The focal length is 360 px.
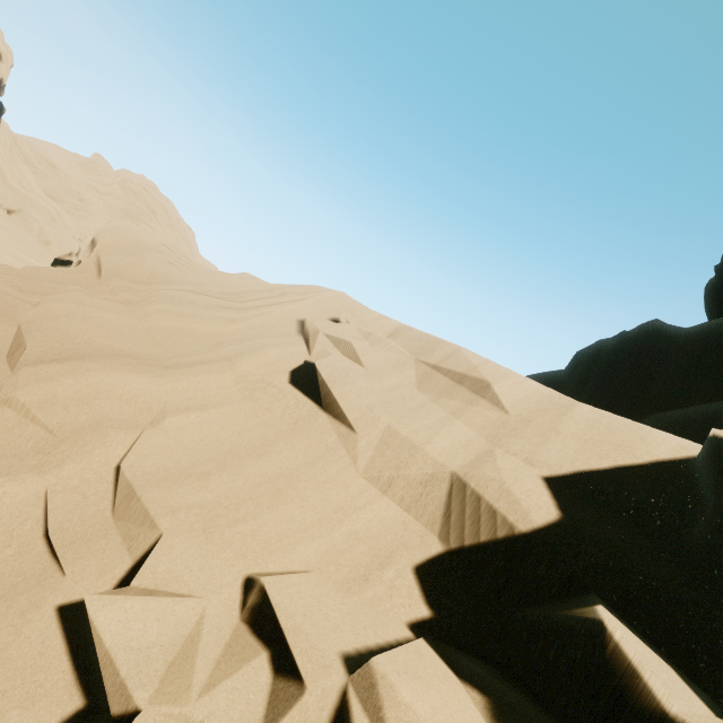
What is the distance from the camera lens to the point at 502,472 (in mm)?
2529

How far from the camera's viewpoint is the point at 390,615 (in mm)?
2172

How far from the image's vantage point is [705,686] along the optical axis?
1501 millimetres

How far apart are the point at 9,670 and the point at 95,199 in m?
52.8

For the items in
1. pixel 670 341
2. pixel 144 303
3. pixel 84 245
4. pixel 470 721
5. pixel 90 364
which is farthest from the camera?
pixel 84 245

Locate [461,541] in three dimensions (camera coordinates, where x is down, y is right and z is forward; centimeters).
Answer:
(121, 67, 243)

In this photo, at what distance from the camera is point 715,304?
21453mm

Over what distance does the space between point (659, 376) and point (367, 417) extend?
14896 mm

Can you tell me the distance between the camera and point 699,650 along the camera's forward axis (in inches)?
62.6

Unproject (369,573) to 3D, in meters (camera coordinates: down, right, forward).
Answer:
(1.40, 0.06, 2.39)

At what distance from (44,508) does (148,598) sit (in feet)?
5.23

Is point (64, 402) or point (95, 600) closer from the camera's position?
point (95, 600)

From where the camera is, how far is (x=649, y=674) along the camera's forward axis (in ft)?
4.23

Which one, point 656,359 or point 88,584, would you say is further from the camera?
point 656,359

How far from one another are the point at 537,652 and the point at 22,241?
110 feet

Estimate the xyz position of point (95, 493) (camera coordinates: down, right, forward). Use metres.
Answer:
(1.07, -2.16, 2.94)

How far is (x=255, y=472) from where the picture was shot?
10.1 ft

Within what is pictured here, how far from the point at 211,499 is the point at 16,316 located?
173 inches

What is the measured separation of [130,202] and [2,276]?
53786mm

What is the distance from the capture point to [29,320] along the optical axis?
14.5 feet

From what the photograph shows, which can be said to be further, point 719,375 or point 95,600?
point 719,375

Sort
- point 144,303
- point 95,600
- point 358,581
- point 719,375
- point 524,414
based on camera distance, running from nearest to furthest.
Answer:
1. point 95,600
2. point 358,581
3. point 524,414
4. point 144,303
5. point 719,375

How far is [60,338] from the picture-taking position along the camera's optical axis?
408 cm
